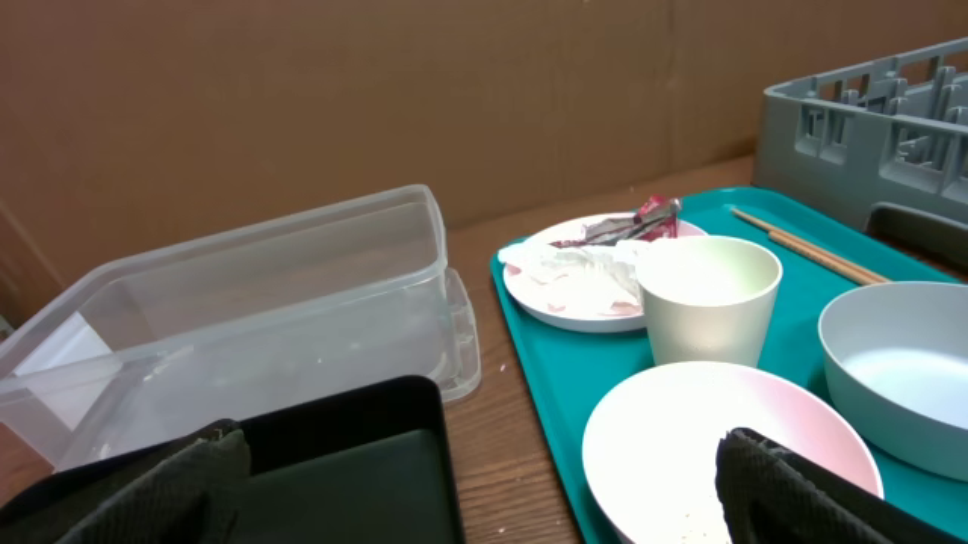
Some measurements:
left or right from the gripper to the teal tray at 577,363:
right
the teal tray at 577,363 forward offset from the jaw tips along the gripper's axis:
8.8 inches
the cup at 707,277 L-R distance from jaws:
5.4 inches right
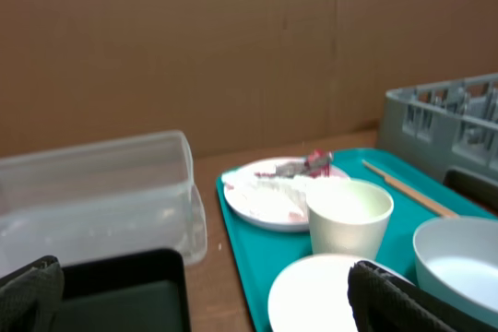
left or right from the gripper to the teal tray at 266,249:
right
the teal tray at 266,249 forward offset from the jaw tips along the gripper's axis:
8.3 inches
the cup at 349,203 L-R distance from jaws:
5.8 inches right
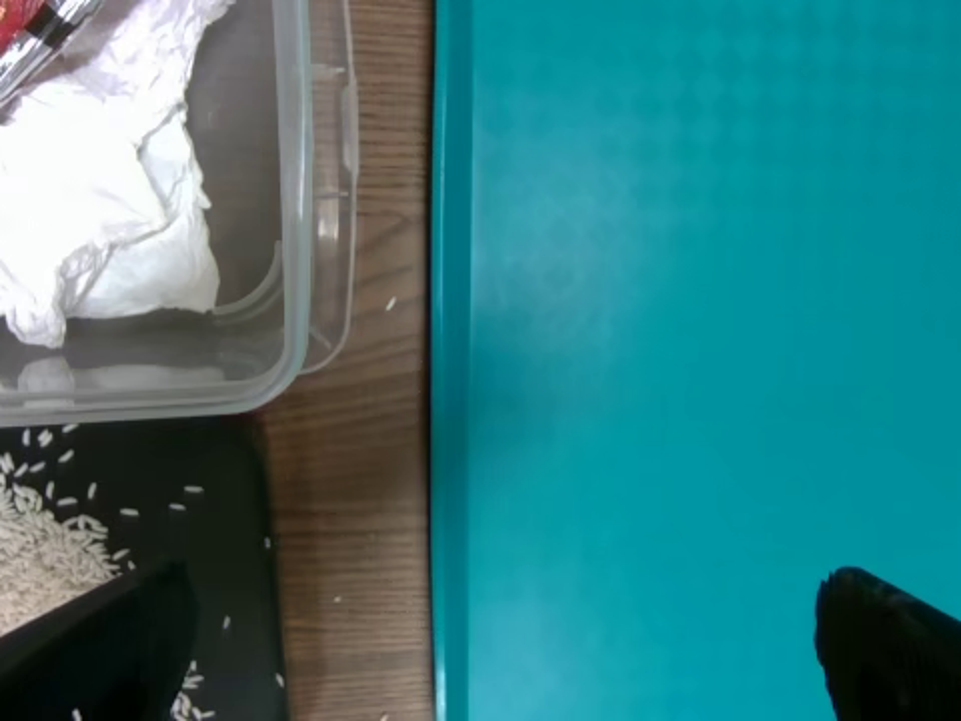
left or right from the gripper to the teal tray at 769,189:
right
the teal tray at 769,189 forward offset from the jaw tips along the gripper's axis:
8.6 inches
